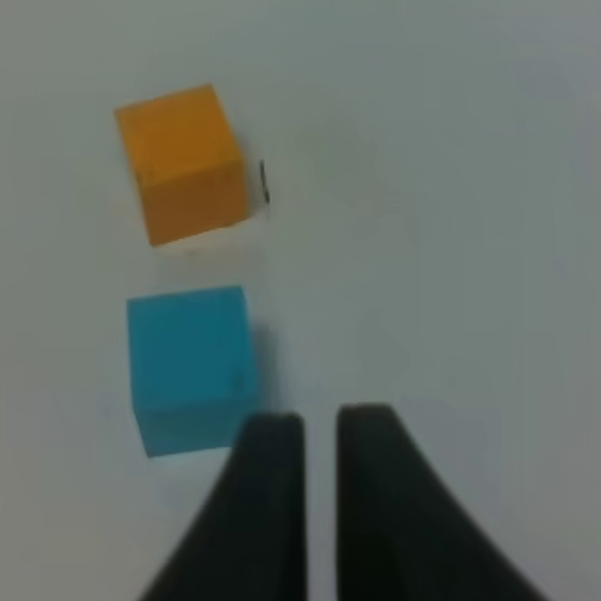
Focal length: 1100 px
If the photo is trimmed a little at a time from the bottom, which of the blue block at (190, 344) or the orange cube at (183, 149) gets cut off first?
the blue block
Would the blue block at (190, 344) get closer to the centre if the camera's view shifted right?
no
